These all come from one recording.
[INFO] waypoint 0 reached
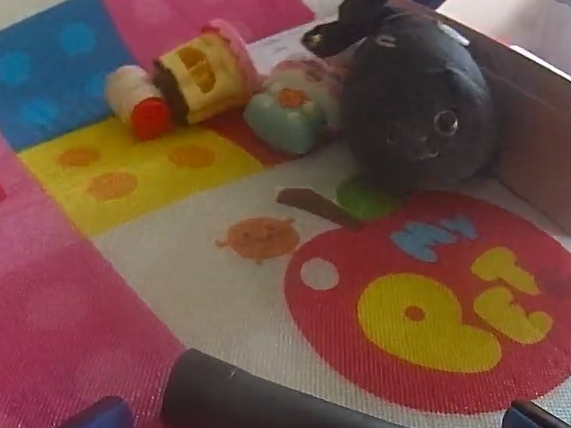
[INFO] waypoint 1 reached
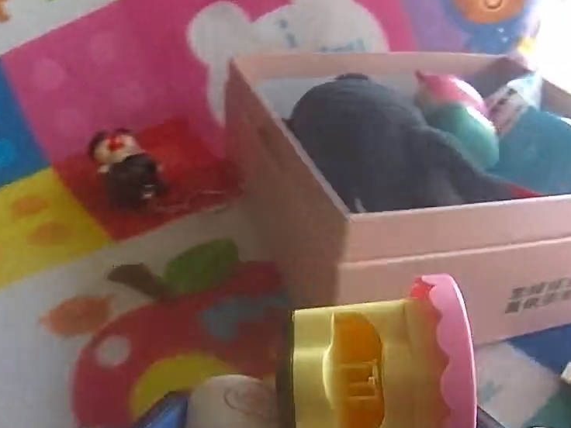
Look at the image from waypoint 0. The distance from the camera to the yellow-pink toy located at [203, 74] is 305 mm.
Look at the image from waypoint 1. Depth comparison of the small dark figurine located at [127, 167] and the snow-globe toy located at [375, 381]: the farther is the small dark figurine.
